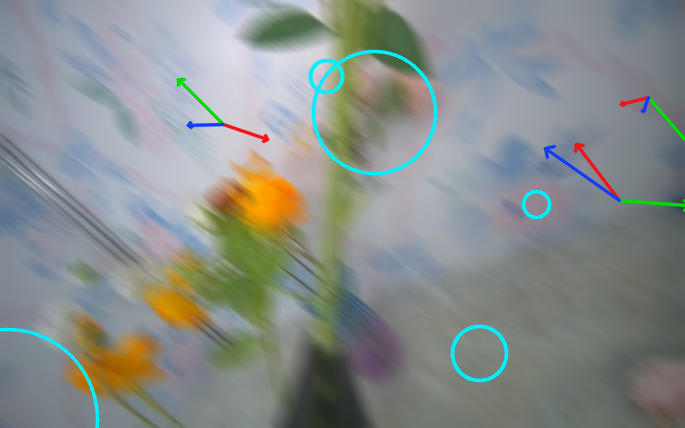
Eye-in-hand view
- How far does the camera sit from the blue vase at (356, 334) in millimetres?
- Estimated at 434 mm.
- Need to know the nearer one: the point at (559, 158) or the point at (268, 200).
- The closer one is the point at (268, 200).
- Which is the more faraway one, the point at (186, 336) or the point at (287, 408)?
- I'd go with the point at (186, 336).
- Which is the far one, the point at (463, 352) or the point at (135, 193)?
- The more distant is the point at (135, 193).
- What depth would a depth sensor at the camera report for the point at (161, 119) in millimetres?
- The camera is 507 mm from the point at (161, 119).
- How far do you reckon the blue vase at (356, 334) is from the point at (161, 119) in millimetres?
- It comes to 564 mm.
